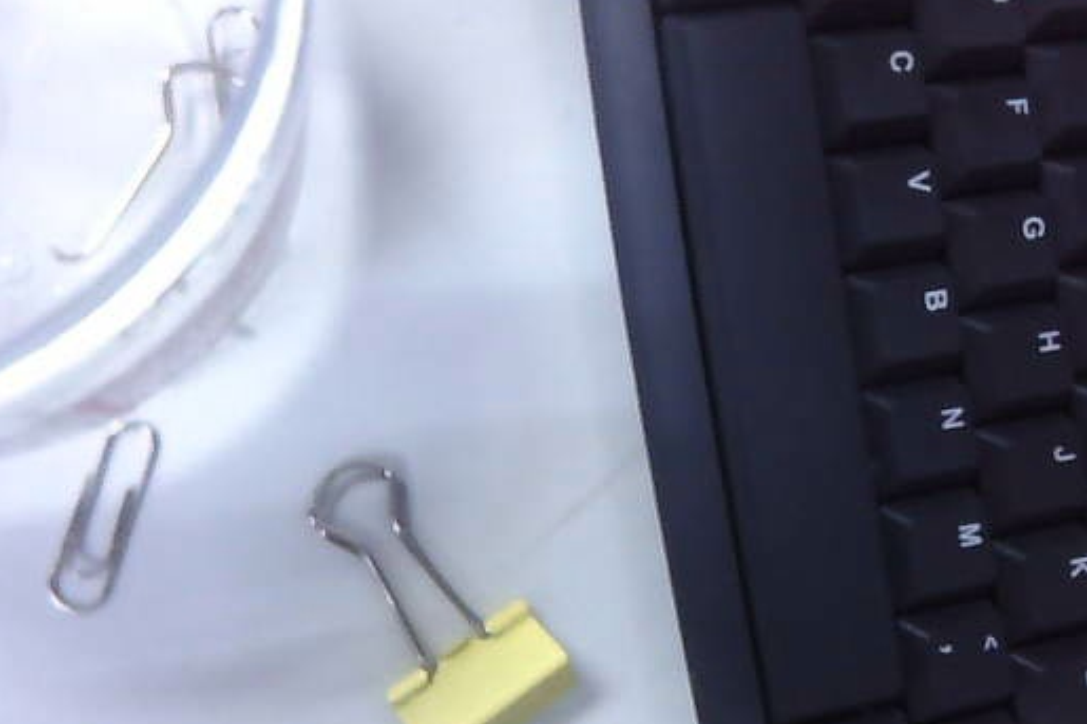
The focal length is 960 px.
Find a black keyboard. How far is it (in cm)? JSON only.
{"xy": [955, 199], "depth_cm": 15.8}
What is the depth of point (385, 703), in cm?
15.2
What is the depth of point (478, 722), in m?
0.143
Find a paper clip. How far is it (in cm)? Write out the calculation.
Location: (79, 566)
Edges: (70, 611), (140, 421)
Apparent size = √((140 - 70)² + (611 - 421)²) = 202 px
Actual size ≈ 2.9 cm
Depth = focal length × actual size / apparent size = 960 × 2.9 / 202 = 13.8 cm
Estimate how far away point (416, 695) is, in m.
0.150
